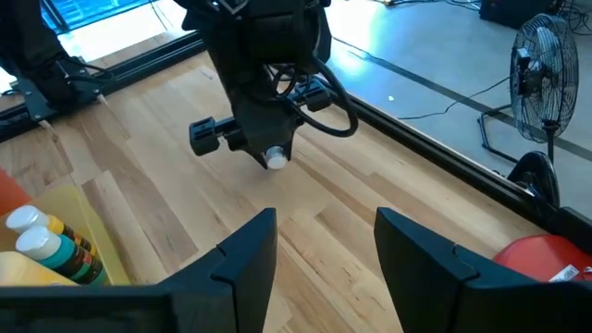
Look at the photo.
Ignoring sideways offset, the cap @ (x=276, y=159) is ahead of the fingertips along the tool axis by 0.27 m.
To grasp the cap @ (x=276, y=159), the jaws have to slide left.
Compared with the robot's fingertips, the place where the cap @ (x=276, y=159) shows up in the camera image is higher.
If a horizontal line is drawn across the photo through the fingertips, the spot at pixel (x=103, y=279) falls below it.
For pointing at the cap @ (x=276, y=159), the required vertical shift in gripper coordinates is down.
